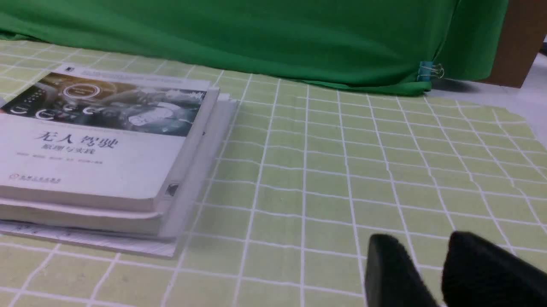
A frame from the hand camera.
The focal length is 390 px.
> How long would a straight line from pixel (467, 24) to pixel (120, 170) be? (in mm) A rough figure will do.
548
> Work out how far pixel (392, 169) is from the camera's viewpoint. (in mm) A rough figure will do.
429
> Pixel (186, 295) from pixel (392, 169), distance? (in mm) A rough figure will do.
262
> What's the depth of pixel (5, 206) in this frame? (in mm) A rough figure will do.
288
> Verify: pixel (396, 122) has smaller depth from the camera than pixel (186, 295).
no
